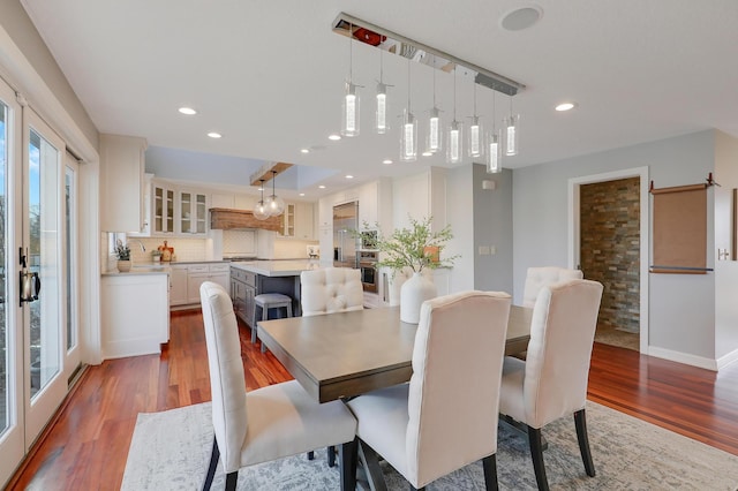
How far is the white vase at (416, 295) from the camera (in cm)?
209.8
